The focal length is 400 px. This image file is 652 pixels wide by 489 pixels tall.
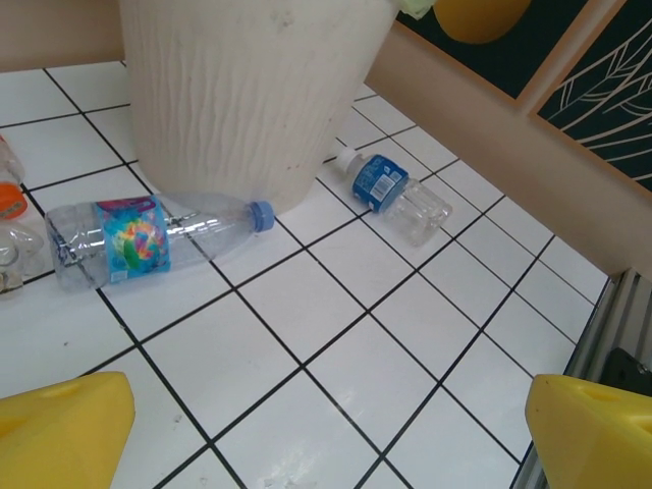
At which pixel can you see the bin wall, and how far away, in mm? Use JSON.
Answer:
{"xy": [255, 92], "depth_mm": 322}

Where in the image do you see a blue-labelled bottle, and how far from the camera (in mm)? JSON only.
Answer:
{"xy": [392, 189], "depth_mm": 493}

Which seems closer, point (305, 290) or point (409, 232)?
point (305, 290)

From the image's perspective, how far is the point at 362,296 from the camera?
17.23 inches

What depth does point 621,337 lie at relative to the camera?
535 mm

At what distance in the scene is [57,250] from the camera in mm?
303

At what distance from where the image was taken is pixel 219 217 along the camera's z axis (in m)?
0.380

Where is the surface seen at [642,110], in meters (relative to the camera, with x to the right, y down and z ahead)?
(0.454, -0.194, 0.569)

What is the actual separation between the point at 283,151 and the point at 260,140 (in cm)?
2.9

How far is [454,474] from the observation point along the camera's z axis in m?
0.345

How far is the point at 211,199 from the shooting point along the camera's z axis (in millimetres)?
382

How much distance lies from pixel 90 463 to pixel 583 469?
0.096m

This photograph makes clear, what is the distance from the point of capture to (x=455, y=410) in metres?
0.386

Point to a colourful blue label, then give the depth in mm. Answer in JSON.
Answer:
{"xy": [132, 240], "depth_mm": 318}

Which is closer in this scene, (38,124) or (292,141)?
(292,141)

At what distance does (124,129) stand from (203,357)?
0.308 m

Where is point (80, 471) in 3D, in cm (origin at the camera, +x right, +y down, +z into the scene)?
(-4.6, 4.3, 7.6)

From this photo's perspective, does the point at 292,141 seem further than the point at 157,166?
No

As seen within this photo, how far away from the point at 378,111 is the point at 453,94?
0.145 m

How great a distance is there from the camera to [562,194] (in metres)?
0.682
